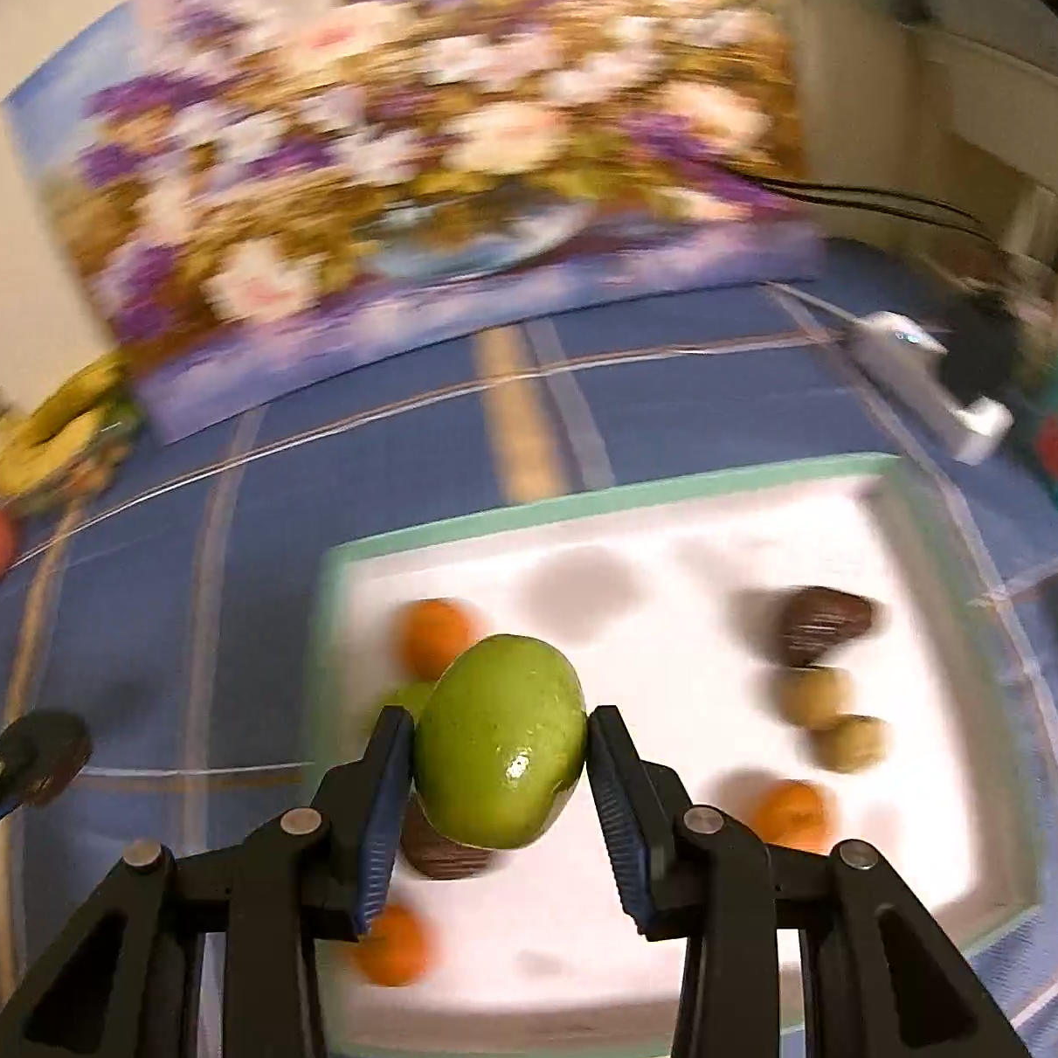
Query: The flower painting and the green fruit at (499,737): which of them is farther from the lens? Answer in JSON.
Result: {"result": "flower painting"}
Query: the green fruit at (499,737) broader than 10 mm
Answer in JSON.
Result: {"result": true}
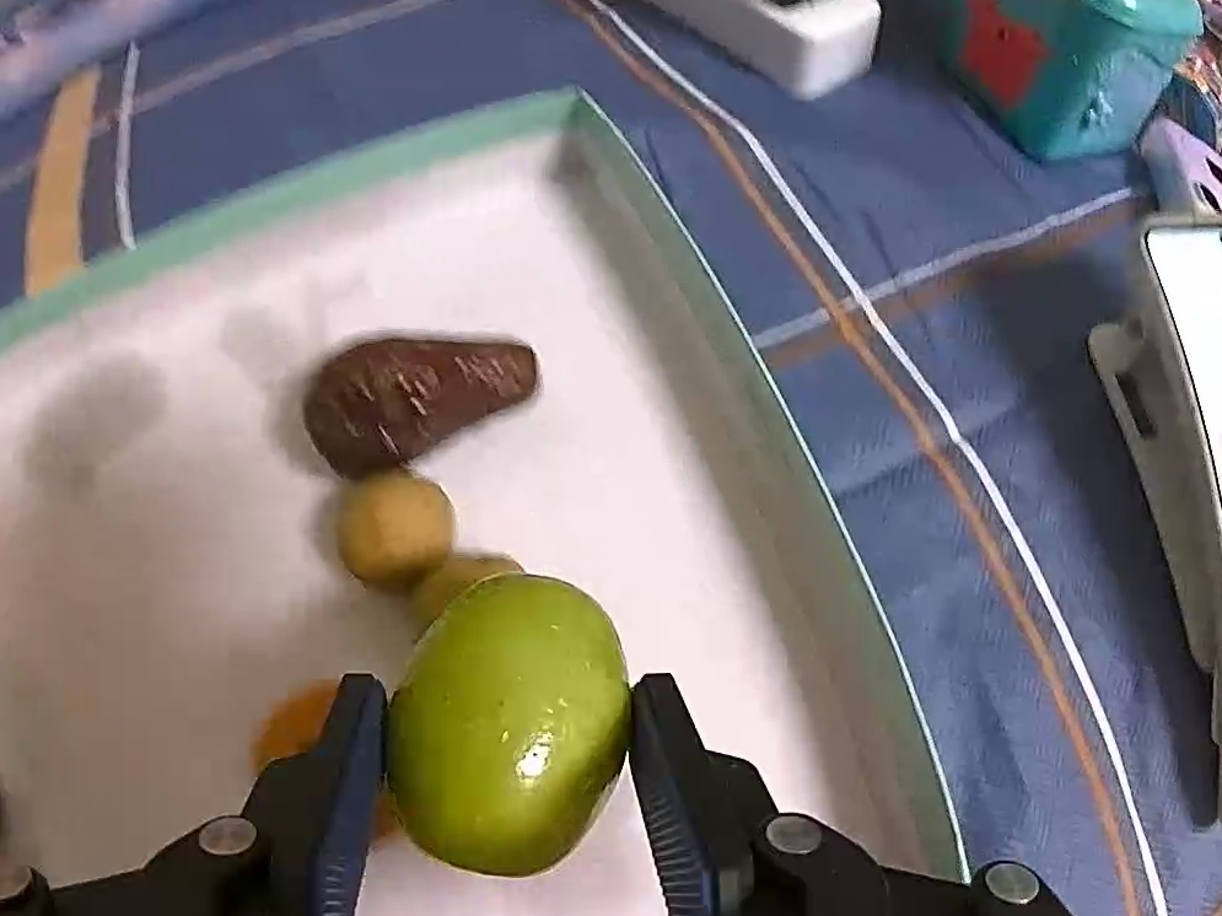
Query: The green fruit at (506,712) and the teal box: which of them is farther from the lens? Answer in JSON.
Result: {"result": "teal box"}
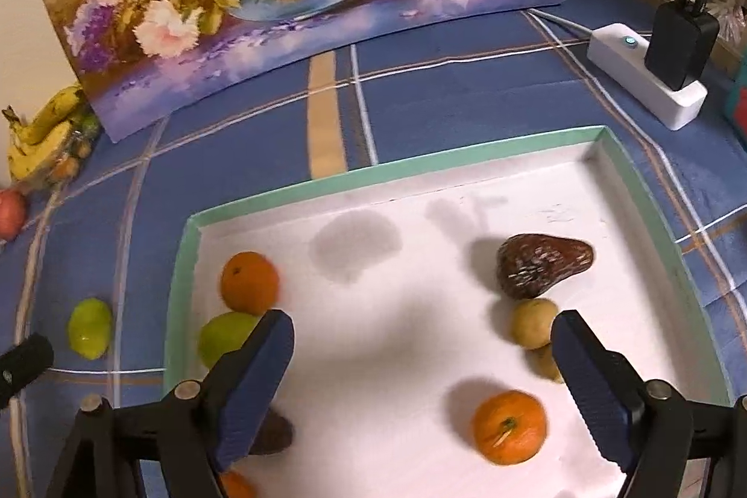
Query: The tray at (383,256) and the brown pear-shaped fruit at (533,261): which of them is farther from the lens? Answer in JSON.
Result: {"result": "tray"}
